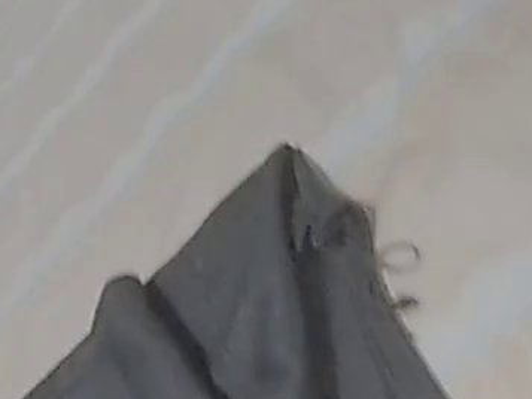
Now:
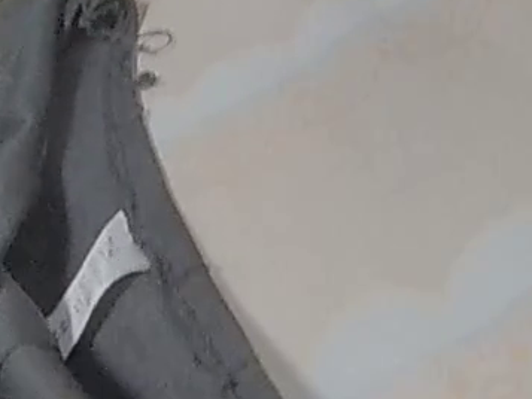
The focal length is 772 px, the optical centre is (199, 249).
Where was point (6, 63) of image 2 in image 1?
[245, 296]
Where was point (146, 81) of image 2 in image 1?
[404, 304]
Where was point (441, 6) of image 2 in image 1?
out of view
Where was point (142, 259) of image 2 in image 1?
out of view
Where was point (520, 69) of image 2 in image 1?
out of view
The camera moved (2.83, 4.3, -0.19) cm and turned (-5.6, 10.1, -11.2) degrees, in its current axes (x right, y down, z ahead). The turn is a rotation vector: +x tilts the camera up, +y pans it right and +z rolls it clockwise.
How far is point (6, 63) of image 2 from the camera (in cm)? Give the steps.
In image 1: (245, 296)
Lens distortion: too large to triangulate
Depth by eye ~ 19.3 cm
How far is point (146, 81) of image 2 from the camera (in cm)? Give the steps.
In image 1: (404, 304)
Lens distortion: small
Corrected for the turn = (404, 304) rotated by (5.6, -10.1, 11.2) degrees = (257, 253)
Parallax in y = 253 - 81 = 172 px
Pixels from centre = 253 - 249 = 4 px
Depth = (focal length * move down - pixels from centre * move ahead) / parallax = (772 * 4.3 - 4 * (-0.19)) / 172 = (3319.6 - (-0.76)) / 172 = 3320.36 / 172 = 19.3 cm
